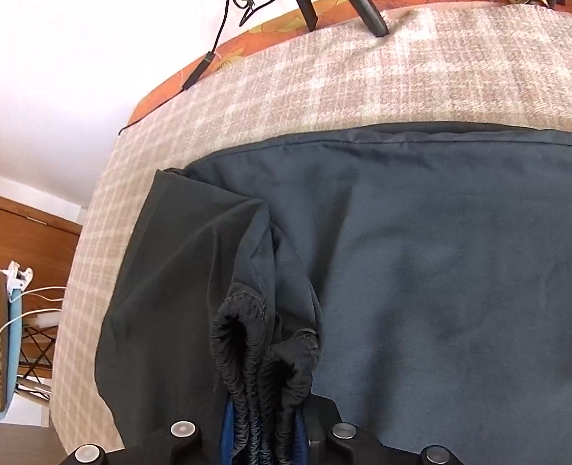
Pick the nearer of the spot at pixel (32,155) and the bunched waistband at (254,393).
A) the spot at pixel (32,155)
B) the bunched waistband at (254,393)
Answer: B
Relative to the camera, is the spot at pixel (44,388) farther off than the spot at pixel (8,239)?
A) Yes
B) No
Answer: B
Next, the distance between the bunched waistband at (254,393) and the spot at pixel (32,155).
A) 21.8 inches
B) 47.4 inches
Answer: B
